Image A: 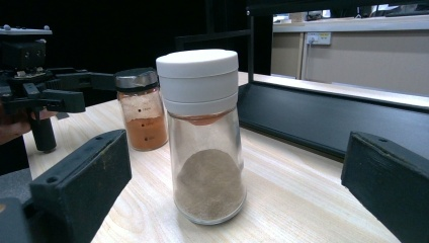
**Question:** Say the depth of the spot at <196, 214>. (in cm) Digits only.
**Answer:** 18.6

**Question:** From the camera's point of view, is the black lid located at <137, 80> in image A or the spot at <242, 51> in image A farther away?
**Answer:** spot at <242, 51> in image A

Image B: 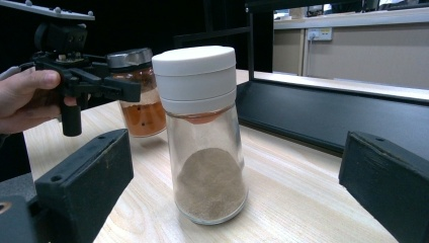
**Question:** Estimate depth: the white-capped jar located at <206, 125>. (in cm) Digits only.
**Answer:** 15.2

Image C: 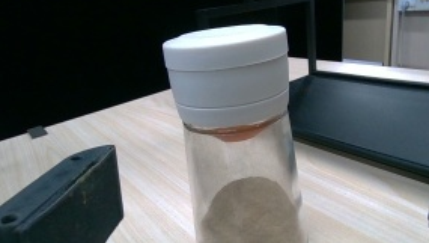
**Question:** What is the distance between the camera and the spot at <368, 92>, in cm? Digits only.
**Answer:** 41.7

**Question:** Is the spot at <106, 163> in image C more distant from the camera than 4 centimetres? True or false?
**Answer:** true

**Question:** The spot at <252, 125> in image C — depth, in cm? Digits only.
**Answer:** 14.6

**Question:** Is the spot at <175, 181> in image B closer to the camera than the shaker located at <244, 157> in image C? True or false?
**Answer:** false

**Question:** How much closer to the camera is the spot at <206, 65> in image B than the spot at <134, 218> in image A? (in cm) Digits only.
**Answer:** 7.1

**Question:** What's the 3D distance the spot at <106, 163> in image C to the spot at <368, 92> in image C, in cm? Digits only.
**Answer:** 40.6

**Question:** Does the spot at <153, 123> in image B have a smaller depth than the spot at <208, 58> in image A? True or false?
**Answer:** false

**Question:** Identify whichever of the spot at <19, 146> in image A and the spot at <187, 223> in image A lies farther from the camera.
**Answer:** spot at <19, 146> in image A

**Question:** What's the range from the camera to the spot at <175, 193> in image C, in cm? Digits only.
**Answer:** 29.5

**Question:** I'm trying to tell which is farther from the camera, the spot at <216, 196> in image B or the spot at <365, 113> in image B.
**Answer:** spot at <365, 113> in image B

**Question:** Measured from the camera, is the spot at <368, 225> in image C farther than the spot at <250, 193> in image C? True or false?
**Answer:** true

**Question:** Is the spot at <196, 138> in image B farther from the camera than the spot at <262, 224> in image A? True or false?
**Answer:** false

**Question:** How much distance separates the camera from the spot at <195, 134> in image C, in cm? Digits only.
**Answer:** 15.7

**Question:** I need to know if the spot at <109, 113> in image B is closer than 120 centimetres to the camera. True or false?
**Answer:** true

